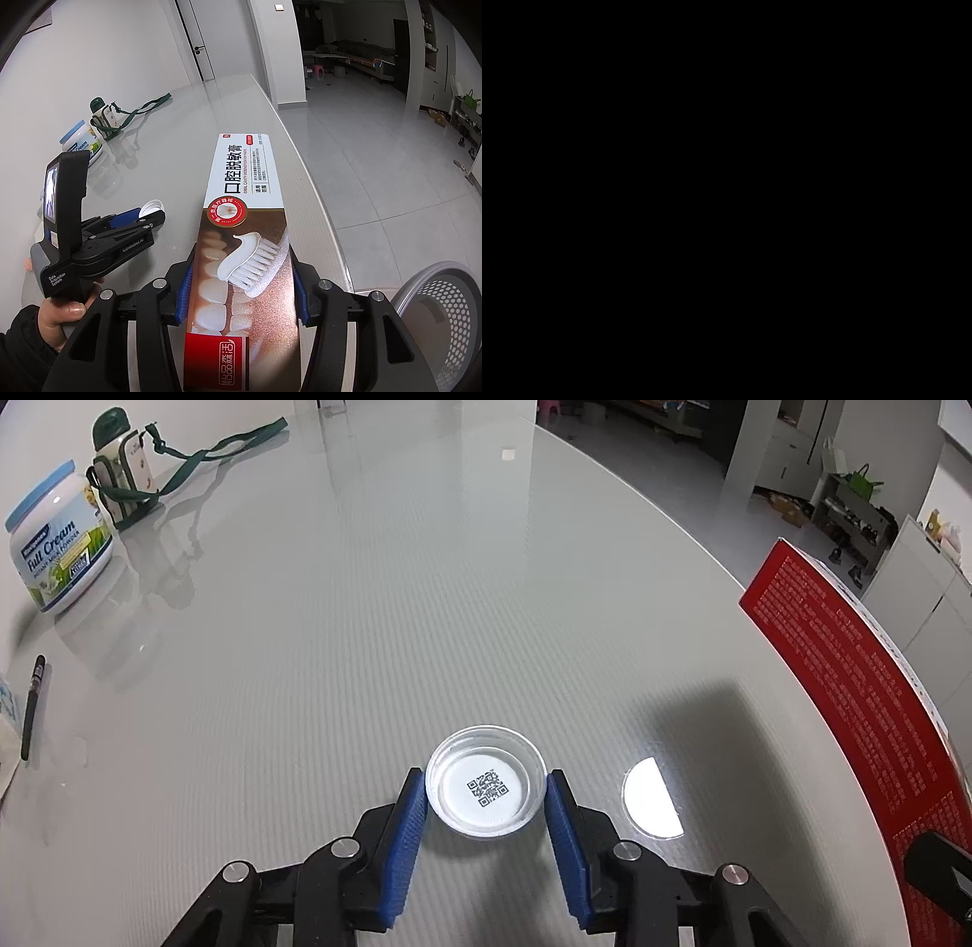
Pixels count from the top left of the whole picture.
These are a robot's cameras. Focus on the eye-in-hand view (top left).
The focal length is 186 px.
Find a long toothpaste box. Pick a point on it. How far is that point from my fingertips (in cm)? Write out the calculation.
Where the fingertips would meet: pixel (243, 256), depth ~ 12.9 cm
Long toothpaste box: pixel (244, 241), depth ~ 9.7 cm
Ahead = object depth - fingertip depth = 9.7 - 12.9 = -3.2 cm
Right of the fingertips ~ 0.0 cm
Down from the fingertips ~ -1.7 cm
Total distance = sqrt(ahead**2 + right**2 + down**2) = sqrt((-3.2)**2 + 0.0**2 + (-1.7)**2) = 3.6 cm
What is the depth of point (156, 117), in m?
0.564
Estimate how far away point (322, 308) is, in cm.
6.3
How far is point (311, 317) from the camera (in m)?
0.061
